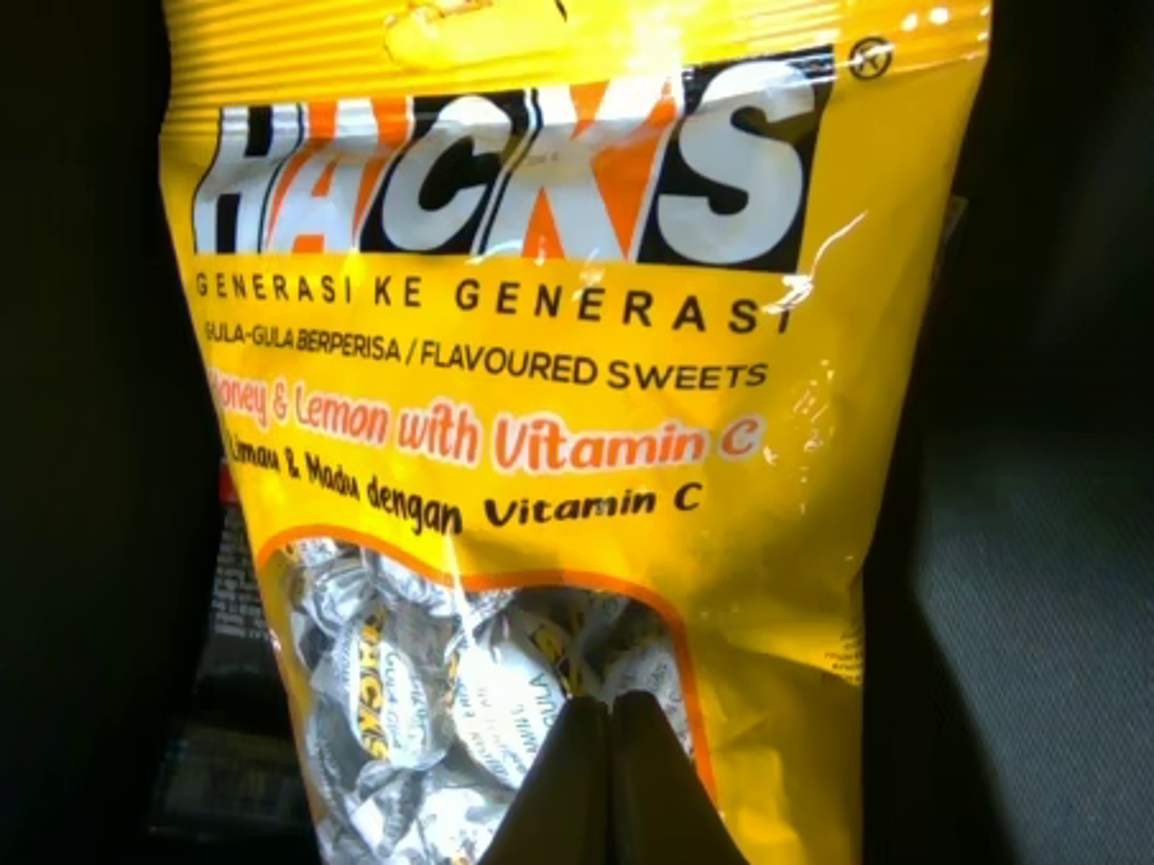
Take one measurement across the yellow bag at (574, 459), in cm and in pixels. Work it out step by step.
Actual size ≈ 8.9 cm
Opposite edges: (228, 459), (889, 459)
Size in the image = 889 − 228 = 661 px
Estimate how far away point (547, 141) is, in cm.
9.5
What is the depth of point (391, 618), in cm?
11.0
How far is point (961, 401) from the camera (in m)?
0.113
